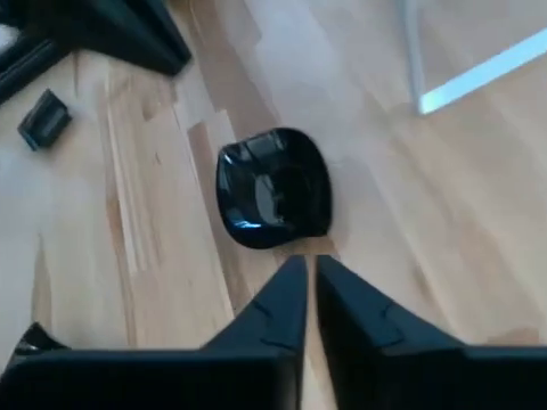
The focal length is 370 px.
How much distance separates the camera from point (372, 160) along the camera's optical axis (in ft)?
0.86

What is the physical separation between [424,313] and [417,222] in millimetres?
57

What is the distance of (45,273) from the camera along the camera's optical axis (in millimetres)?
365

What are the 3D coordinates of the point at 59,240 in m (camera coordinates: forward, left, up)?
(0.372, 0.215, -0.036)

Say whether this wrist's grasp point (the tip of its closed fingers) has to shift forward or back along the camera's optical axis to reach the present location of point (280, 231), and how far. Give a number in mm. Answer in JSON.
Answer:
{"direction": "forward", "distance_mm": 135}

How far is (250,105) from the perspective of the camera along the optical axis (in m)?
0.33

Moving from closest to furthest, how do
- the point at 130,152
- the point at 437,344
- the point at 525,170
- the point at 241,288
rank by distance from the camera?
the point at 437,344, the point at 525,170, the point at 241,288, the point at 130,152

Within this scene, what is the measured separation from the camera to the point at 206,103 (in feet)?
1.14

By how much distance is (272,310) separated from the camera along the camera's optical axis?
0.230 ft

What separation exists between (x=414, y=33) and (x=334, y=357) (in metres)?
0.28

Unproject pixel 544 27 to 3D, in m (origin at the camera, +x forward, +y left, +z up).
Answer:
(0.241, -0.180, 0.118)

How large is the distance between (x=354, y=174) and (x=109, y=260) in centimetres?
23.0

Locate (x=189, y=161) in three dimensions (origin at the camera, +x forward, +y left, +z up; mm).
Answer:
(333, 75, 40)

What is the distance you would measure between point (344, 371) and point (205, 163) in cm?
27.0

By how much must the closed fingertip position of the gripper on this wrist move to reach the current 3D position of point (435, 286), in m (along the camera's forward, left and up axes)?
(0.111, -0.086, -0.030)

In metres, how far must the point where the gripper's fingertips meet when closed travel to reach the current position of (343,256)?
0.14

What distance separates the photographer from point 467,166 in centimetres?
23.4

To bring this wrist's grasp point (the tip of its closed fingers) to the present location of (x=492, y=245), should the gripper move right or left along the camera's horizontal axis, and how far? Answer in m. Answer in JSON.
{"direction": "right", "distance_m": 0.117}

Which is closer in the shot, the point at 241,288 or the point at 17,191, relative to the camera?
the point at 241,288

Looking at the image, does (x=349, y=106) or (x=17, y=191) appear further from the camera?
(x=17, y=191)

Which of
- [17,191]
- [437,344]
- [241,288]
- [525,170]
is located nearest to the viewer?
[437,344]

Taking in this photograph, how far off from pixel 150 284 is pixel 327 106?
0.20 m

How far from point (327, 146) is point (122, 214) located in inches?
7.95

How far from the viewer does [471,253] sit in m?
0.22

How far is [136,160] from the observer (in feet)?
1.19

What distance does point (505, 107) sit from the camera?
0.23 metres

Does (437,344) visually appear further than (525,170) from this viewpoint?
No
